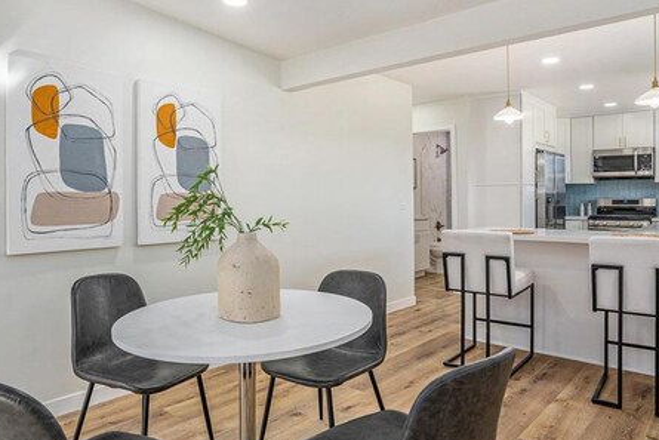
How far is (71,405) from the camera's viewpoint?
8.82ft

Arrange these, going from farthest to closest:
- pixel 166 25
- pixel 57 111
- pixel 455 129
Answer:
pixel 455 129 > pixel 166 25 > pixel 57 111

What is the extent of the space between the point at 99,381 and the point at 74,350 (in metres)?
0.25

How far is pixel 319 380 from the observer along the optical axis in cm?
203

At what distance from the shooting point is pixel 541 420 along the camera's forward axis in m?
2.69

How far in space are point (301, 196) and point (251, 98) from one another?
0.94 meters

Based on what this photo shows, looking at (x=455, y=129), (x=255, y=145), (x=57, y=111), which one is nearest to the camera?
(x=57, y=111)

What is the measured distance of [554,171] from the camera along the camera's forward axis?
679cm

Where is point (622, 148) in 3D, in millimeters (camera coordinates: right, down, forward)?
(4193, -1025, 6941)

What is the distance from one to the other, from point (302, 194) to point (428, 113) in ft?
10.2

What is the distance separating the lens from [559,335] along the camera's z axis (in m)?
3.69

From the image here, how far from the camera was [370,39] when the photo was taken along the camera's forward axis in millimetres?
3491

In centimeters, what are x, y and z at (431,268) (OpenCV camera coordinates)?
(157, 75, 744)

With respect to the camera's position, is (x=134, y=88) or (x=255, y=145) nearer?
(x=134, y=88)

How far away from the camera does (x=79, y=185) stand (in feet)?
8.65

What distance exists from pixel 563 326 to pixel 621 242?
3.55 ft

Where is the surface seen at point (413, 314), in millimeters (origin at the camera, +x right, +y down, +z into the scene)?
(867, 977, 4977)

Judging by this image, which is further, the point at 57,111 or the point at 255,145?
the point at 255,145

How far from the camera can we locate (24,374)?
97.8 inches

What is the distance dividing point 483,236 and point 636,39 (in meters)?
2.21

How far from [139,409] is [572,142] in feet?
23.3

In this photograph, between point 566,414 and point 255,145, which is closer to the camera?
point 566,414

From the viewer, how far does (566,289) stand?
362 centimetres
